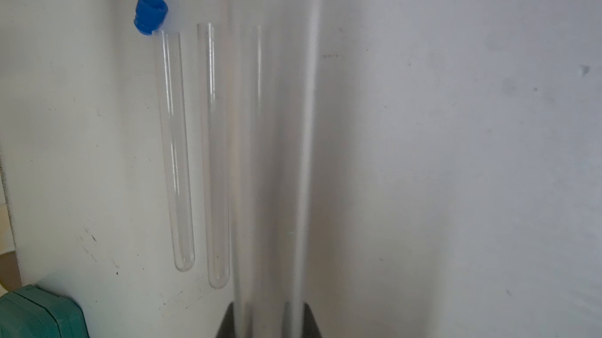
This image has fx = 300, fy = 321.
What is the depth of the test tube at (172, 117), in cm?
19.5
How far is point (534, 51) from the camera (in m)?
0.092
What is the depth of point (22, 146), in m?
0.368
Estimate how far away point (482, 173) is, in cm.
10.5
